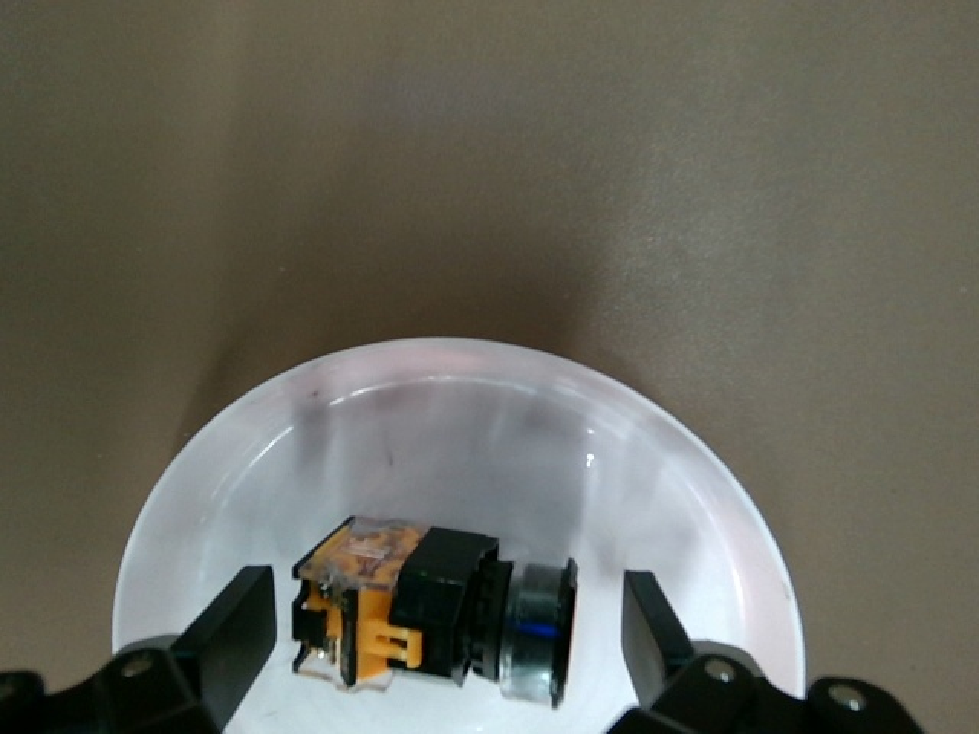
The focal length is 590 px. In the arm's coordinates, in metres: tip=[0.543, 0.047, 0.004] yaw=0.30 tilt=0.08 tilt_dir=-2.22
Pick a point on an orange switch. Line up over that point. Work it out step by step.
Orange switch: at (436, 610)
Where the gripper would land: (454, 585)
Offset right in the image ≈ -0.001 m
Offset up in the image ≈ 0.008 m (as if seen from straight overhead; perspective puts the point's pixel below the landing spot)
Image right, in the arm's axes = (cos(yaw), sin(yaw)) = (cos(0.30), sin(0.30)) = (0.955, 0.296)
Image up, in the arm's axes = (-sin(yaw), cos(yaw)) = (-0.296, 0.955)
Move = offset right × image right + offset up × image up = -0.001 × (0.955, 0.296) + 0.008 × (-0.296, 0.955) = (-0.003, 0.007) m
Goal = tip + move = (0.543, 0.047) + (-0.003, 0.007) = (0.540, 0.054) m
Distance to move = √((-0.003)² + 0.007²) = 0.008 m
Lined up already (within 0.02 m)? 0.008 < 0.02, so yes
